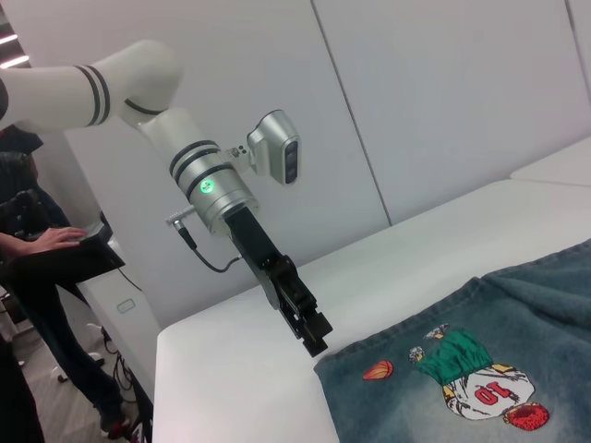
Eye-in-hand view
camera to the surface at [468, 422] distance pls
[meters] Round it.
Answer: 0.37 meters
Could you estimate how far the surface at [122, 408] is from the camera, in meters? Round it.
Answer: 2.29 meters
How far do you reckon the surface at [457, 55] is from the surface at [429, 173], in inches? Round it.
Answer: 7 inches
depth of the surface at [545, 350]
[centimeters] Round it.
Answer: 41 centimeters
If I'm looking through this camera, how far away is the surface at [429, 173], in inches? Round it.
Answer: 35 inches
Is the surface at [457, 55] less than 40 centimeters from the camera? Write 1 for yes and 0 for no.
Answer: 0
